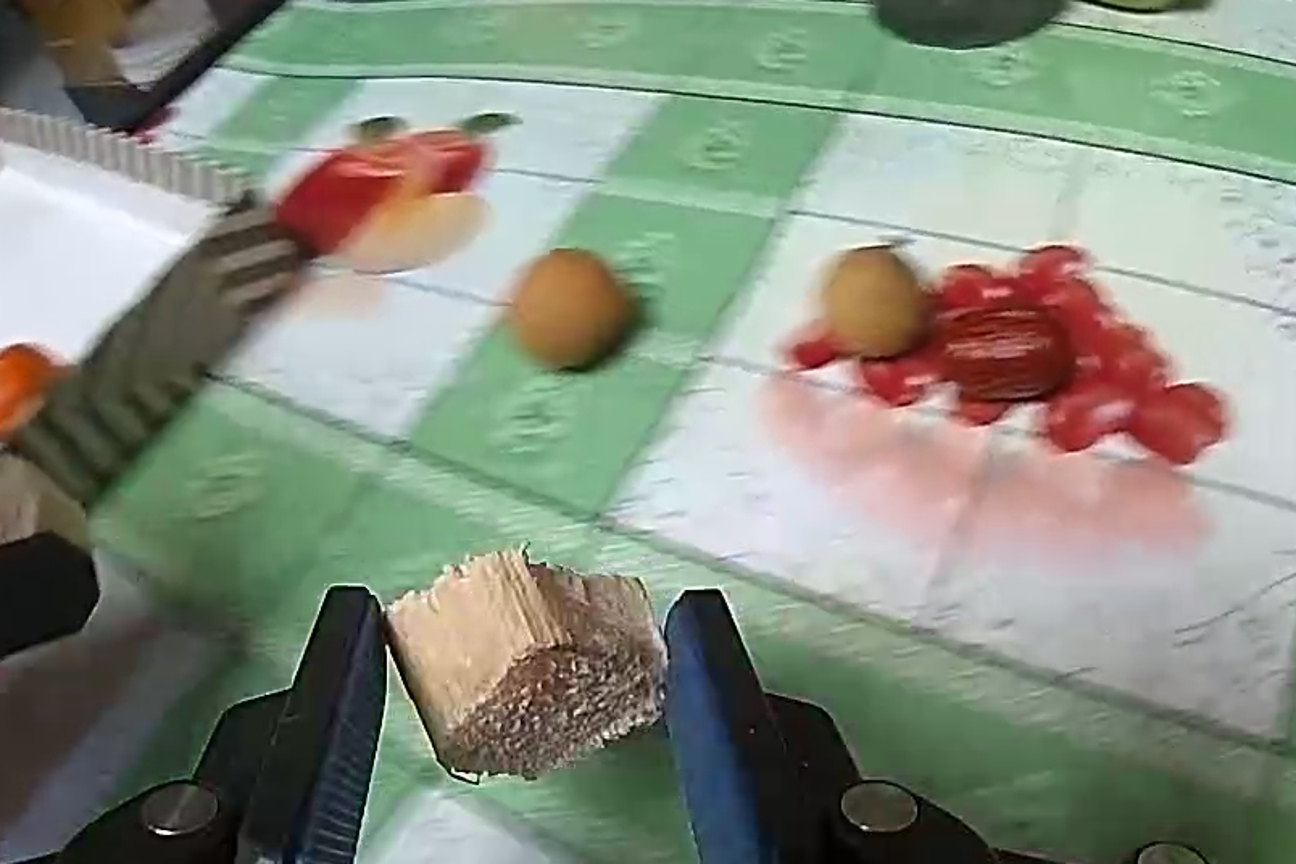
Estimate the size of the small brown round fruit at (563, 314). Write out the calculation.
Actual size ≈ 2.6 cm
Edge pixels: (525, 353), (609, 268)
Size in the image = sqrt((609 - 525)^2 + (353 - 268)^2) = 120 px
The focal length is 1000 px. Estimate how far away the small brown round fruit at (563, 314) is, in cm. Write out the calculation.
Distance = focal length * actual size / size in the image = 1000 * 2.6 / 120 = 21.7 cm
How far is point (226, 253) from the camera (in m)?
0.269
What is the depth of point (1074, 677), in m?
0.140
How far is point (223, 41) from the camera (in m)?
0.447
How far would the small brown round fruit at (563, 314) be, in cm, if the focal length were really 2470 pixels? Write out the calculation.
Distance = focal length * actual size / size in the image = 2470 * 2.6 / 120 = 53.5 cm
